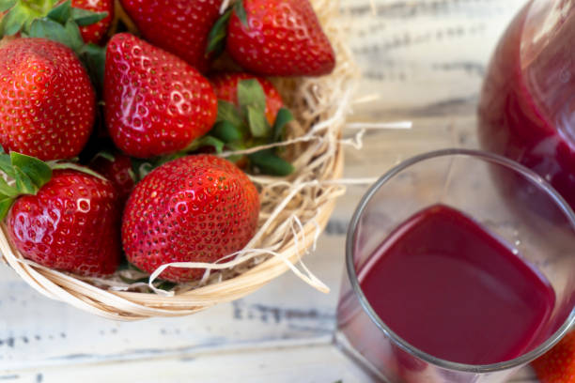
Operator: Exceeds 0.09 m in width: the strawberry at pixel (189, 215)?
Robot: no
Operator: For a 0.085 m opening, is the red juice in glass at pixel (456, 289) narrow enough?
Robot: yes
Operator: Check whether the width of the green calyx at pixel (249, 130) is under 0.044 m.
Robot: yes
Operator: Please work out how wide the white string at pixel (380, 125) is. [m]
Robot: Somewhere near 0.002 m.
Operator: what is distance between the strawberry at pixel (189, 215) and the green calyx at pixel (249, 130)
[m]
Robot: That's roughly 0.049 m.
